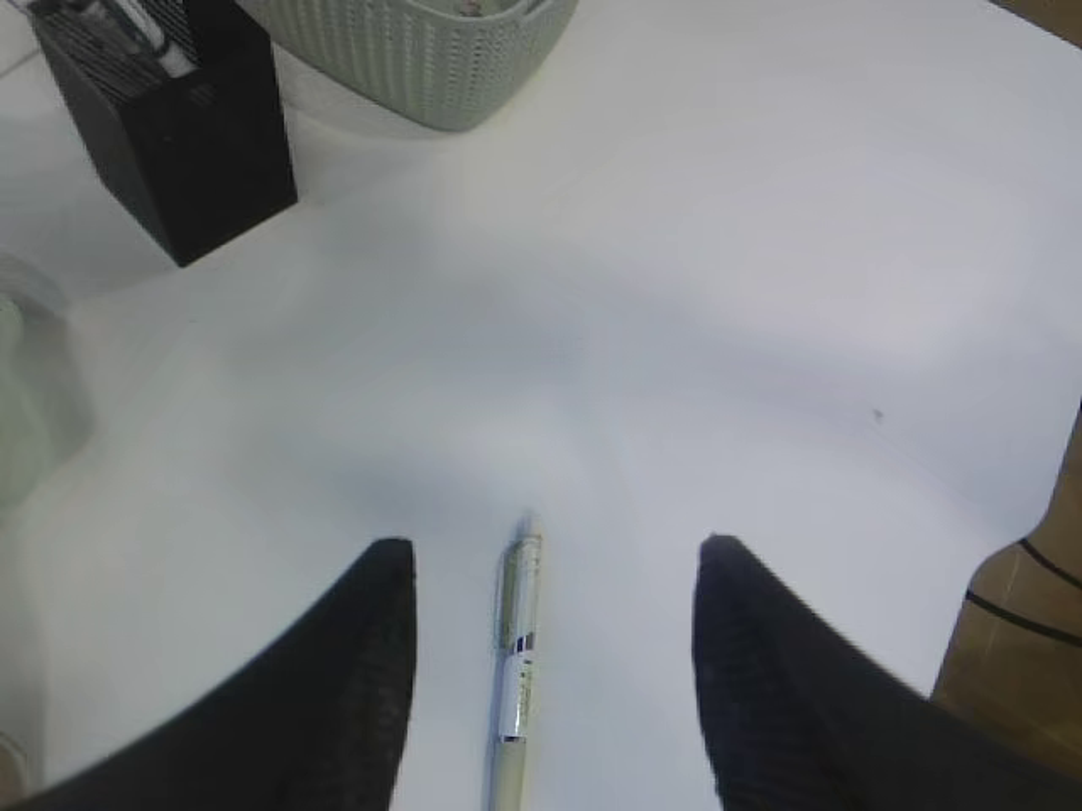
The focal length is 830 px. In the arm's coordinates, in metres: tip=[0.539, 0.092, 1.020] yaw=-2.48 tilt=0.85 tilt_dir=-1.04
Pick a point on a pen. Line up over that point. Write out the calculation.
Pen: pixel (524, 556)
Where the gripper would land: (457, 732)
Error right in the picture ≈ 0.025 m
Error up in the picture ≈ 0.072 m
Picture right, in the arm's axes = (cos(yaw), sin(yaw)) = (cos(-2.48), sin(-2.48)) = (-0.789, -0.614)
Picture up, in the arm's axes = (-sin(yaw), cos(yaw)) = (0.614, -0.789)
Move = error right * picture right + error up * picture up = 0.025 * (-0.789, -0.614) + 0.072 * (0.614, -0.789) = (0.024, -0.072) m
New position = tip + move = (0.539, 0.092) + (0.024, -0.072) = (0.563, 0.020) m
Length of the move = sqrt(0.024^2 + (-0.072)^2) = 0.076 m
Lined up before moving (within 0.02 m)? 0.076 >= 0.02, so no
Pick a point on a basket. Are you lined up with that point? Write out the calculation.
Basket: pixel (445, 68)
Where the gripper would land: (457, 732)
Error right in the picture ≈ -0.026 m
Error up in the picture ≈ 0.313 m
Picture right, in the arm's axes = (cos(yaw), sin(yaw)) = (cos(-2.48), sin(-2.48)) = (-0.789, -0.614)
Picture up, in the arm's axes = (-sin(yaw), cos(yaw)) = (0.614, -0.789)
Move = error right * picture right + error up * picture up = -0.026 * (-0.789, -0.614) + 0.313 * (0.614, -0.789) = (0.213, -0.231) m
New position = tip + move = (0.539, 0.092) + (0.213, -0.231) = (0.752, -0.139) m
Length of the move = sqrt(0.213^2 + (-0.231)^2) = 0.314 m
Lined up (within 0.02 m)? 0.314 >= 0.02, so no
